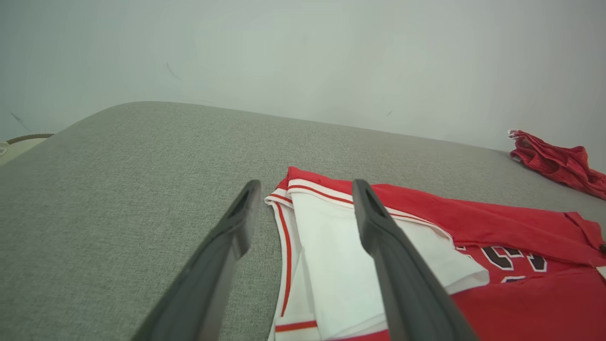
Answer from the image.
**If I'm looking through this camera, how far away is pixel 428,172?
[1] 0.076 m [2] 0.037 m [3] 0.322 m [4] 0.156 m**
[3]

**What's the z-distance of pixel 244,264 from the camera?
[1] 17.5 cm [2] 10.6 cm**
[1]

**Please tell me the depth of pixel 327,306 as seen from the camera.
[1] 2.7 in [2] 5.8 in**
[2]

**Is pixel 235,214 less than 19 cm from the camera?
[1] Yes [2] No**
[1]

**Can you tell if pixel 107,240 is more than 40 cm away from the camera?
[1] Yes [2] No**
[2]

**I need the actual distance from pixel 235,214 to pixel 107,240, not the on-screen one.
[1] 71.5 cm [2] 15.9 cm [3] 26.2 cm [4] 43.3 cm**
[2]

